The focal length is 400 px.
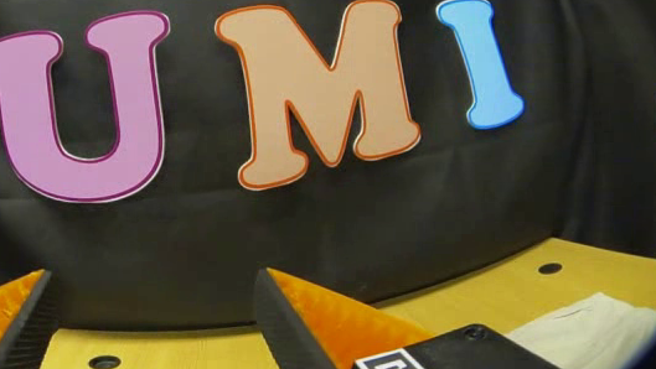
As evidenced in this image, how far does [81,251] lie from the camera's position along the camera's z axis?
1.833 feet

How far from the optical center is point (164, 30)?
525 mm

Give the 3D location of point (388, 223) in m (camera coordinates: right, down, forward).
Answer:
(0.113, 0.081, 0.718)

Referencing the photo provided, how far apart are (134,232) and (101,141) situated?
17.6 cm

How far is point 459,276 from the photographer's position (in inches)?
33.22

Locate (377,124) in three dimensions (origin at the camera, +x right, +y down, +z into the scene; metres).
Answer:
(0.087, -0.110, 0.678)

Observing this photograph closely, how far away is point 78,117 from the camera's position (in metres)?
0.508

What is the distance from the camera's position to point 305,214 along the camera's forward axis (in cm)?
66.3

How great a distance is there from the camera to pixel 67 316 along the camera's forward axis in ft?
2.015

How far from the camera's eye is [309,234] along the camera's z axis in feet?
2.213

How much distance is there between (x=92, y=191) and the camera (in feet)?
1.763

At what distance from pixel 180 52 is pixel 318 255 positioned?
1.472 feet

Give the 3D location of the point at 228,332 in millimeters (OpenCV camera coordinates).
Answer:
(-159, 332, 717)

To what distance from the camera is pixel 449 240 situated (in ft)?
2.566

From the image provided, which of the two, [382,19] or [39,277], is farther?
[382,19]

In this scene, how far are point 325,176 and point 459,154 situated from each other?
0.287 m

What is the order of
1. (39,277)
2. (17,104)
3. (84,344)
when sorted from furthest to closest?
(84,344) → (17,104) → (39,277)

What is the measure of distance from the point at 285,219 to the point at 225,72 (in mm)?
287

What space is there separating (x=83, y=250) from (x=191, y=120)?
0.309 meters

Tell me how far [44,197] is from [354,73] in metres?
0.563

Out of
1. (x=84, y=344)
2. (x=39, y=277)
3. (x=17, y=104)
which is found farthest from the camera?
(x=84, y=344)

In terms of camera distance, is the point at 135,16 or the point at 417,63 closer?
the point at 135,16

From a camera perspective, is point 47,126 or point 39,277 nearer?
point 39,277
